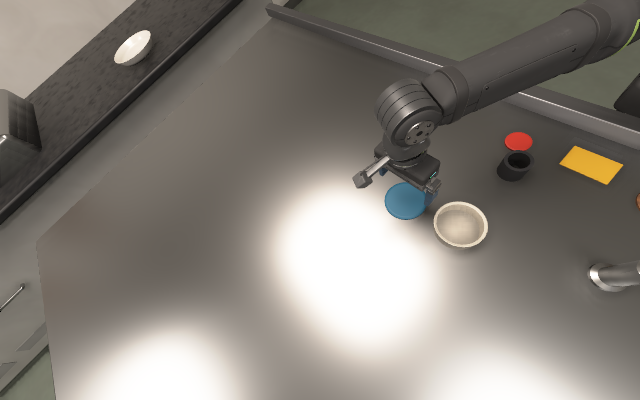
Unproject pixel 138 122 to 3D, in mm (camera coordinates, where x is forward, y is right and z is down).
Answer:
(1455, -1106, -472)

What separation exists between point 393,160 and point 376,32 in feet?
7.922

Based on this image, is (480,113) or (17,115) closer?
(480,113)

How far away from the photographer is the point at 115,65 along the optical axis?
147.5cm

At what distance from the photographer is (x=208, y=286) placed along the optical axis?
2.350 feet

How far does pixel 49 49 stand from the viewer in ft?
6.023

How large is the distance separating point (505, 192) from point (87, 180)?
6.756 feet

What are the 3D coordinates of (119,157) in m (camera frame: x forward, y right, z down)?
(1.496, -1.256, -0.266)

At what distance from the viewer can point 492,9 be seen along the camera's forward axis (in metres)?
1.920

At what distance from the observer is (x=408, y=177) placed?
42.9cm

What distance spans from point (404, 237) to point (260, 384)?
1.625ft

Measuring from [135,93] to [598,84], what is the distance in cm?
270.2

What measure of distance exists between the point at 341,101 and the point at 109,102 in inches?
52.12

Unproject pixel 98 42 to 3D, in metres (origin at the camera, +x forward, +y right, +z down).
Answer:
(1.733, -1.607, -1.143)

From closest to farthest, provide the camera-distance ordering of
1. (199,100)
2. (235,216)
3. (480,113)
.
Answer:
(480,113) → (235,216) → (199,100)

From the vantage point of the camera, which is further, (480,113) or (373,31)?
(373,31)

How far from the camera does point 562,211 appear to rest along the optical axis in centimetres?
51.8

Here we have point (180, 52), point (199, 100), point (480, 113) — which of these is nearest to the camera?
point (480, 113)

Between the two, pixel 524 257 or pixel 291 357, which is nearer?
pixel 524 257

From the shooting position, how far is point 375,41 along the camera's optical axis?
2.770ft

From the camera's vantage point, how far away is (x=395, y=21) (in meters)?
2.216

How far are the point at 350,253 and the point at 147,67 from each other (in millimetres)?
1529

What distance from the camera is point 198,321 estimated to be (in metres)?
0.682
